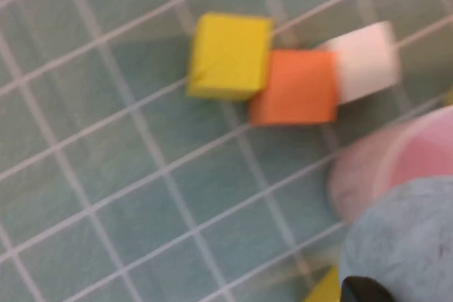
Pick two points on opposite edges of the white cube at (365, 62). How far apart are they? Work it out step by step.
Actual span: about 3.4 cm
Edge pixels: (355, 30), (375, 91)
Span in the image = sqrt((375 - 355)^2 + (91 - 30)^2) = 64 px
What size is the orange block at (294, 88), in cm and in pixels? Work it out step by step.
Actual span: about 3.8 cm
Edge pixels: (294, 50), (294, 124)
Span in the image = 124 - 50 = 74 px
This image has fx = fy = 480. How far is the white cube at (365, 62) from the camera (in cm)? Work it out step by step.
Distance from the camera = focal length * actual span / span in the image = 480 * 3.4 / 64 = 25.5 cm
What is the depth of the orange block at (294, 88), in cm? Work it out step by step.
Distance from the camera = focal length * actual span / span in the image = 480 * 3.8 / 74 = 24.6 cm
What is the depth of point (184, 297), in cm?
29.1
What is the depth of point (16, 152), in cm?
27.9
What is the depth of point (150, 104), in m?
0.286
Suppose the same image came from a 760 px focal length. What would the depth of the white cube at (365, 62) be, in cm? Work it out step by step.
Distance from the camera = focal length * actual span / span in the image = 760 * 3.4 / 64 = 40.4 cm
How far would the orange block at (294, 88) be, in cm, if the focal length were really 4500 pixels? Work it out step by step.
Distance from the camera = focal length * actual span / span in the image = 4500 * 3.8 / 74 = 231.1 cm
